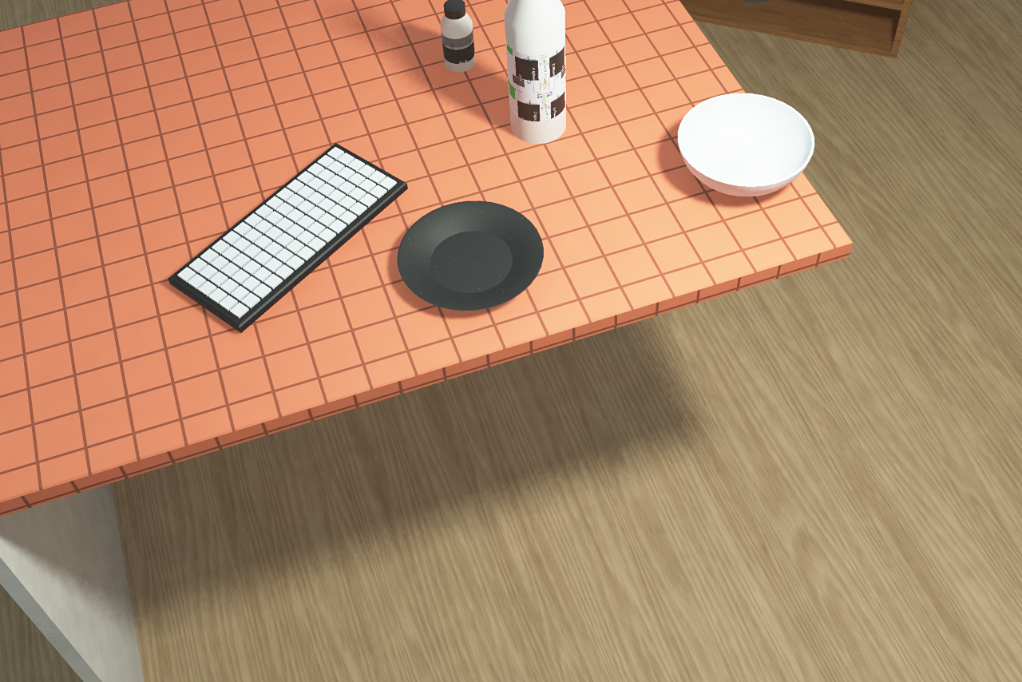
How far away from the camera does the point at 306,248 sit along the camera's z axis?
1.51 meters

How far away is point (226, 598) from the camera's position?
2028 mm

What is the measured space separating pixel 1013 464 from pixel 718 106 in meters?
0.96

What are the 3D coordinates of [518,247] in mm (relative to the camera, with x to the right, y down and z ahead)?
(9, -116, 1503)

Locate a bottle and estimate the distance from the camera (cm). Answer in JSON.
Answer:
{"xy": [457, 37], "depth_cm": 167.6}

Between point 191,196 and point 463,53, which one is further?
point 463,53

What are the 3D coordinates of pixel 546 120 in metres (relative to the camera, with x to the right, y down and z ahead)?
(0.047, -0.292, 1.597)

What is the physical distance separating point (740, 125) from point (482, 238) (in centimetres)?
38.5

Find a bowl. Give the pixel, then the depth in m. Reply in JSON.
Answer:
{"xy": [745, 144], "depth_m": 1.601}

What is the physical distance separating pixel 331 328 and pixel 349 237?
143mm

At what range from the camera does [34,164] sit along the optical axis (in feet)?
5.41

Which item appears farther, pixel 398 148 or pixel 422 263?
pixel 398 148

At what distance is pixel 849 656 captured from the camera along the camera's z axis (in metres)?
1.92

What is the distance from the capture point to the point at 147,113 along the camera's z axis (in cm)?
170.1

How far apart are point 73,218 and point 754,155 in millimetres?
900

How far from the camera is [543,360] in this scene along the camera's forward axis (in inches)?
90.59

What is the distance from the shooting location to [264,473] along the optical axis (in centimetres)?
217.5

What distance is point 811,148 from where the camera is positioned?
1520 millimetres

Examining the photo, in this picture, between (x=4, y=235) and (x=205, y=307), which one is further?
(x=4, y=235)
